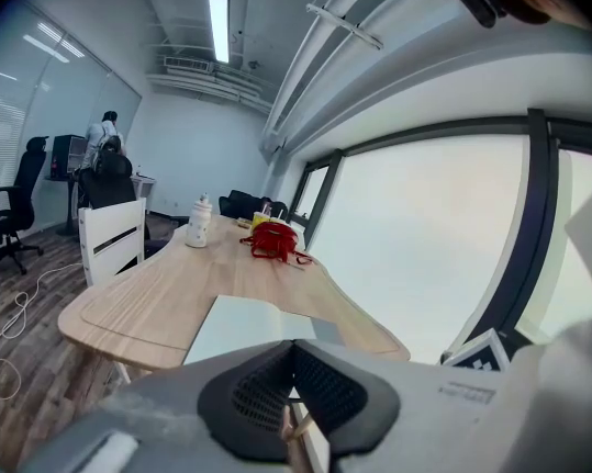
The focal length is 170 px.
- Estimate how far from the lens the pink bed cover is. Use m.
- no pink bed cover visible
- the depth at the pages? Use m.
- 0.28 m
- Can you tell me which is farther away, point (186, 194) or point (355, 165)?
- point (186, 194)
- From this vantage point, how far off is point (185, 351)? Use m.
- 0.17 m
